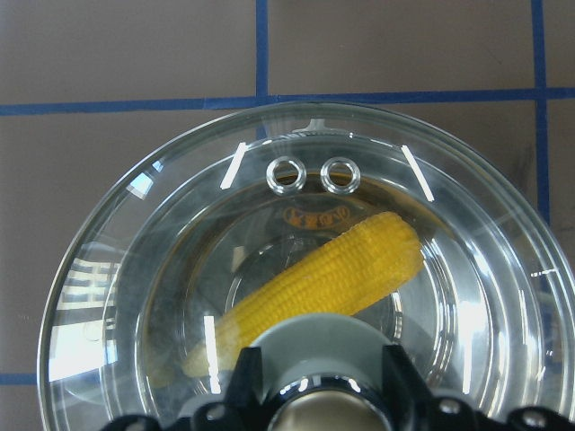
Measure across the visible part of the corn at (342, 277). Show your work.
Actual size: about 14.1 cm
Edges: (217, 355), (415, 232)
Apparent size = sqrt((415 - 217)^2 + (355 - 232)^2) = 233 px
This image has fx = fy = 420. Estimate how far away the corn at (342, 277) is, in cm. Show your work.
Depth = focal length * actual size / apparent size = 420 * 14.1 / 233 = 25.4 cm
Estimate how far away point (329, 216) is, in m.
0.26
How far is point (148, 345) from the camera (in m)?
0.23
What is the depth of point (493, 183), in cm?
19.7
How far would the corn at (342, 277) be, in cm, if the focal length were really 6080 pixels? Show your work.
Depth = focal length * actual size / apparent size = 6080 * 14.1 / 233 = 367.9 cm
